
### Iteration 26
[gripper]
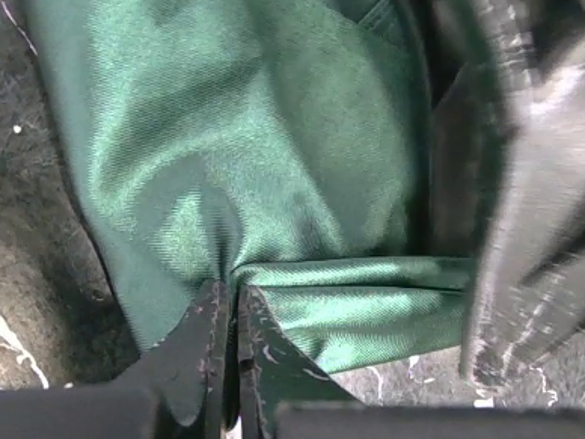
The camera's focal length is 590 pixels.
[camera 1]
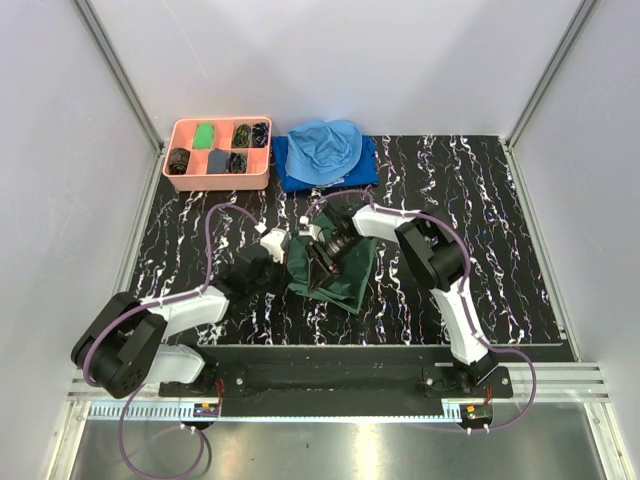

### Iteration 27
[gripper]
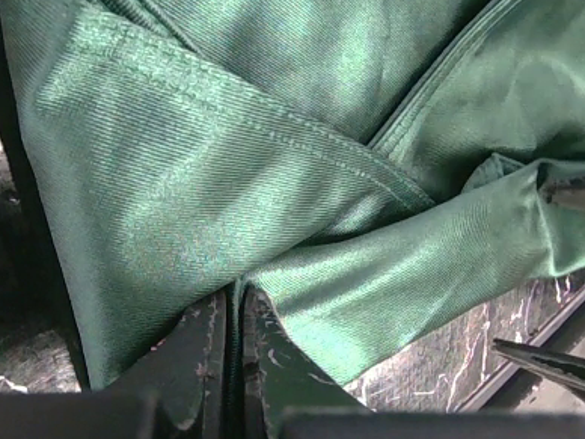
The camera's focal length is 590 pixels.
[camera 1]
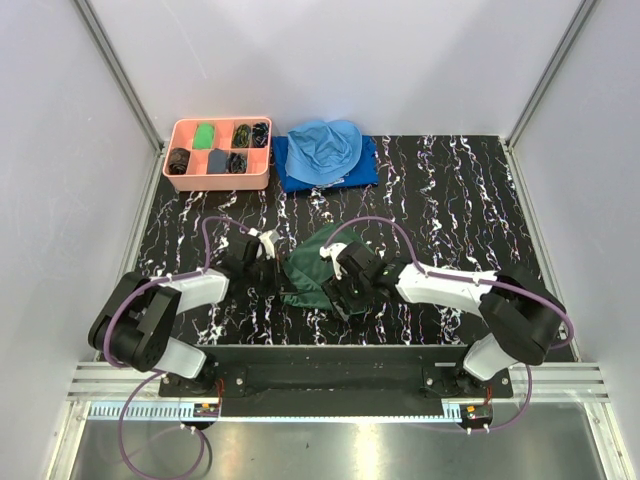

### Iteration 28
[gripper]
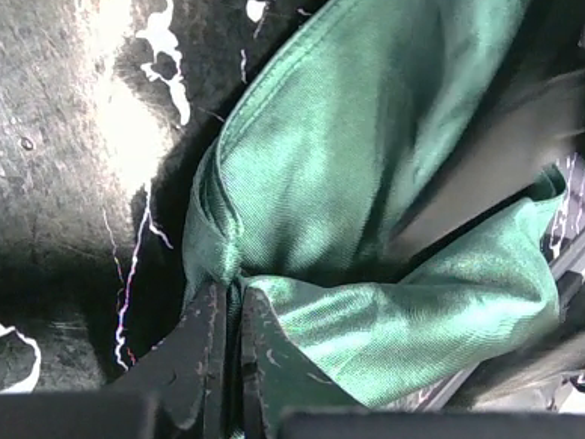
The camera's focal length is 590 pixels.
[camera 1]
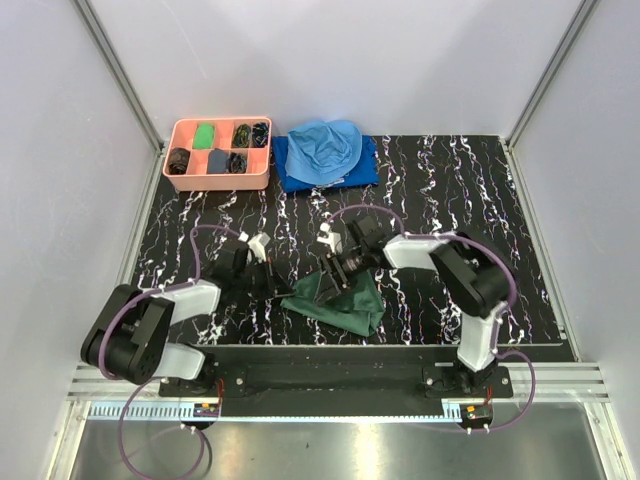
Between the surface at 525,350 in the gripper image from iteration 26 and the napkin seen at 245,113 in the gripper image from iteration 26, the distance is 3.7 inches.
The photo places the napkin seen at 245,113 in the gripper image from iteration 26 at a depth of 6.4 inches.
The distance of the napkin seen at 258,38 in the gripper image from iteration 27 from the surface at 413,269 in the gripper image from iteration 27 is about 3.4 inches.
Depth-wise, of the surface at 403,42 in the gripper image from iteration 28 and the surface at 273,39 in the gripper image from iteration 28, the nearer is the surface at 273,39 in the gripper image from iteration 28.
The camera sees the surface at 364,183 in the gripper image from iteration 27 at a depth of 6.7 inches.
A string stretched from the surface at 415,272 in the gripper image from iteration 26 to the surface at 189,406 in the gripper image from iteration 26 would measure 4.4 inches.
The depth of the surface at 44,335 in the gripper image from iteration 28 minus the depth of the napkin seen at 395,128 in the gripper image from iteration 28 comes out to -3.3 inches.
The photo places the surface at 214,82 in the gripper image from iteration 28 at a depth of 5.8 inches.
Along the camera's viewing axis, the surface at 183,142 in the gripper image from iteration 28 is 5.7 inches out.
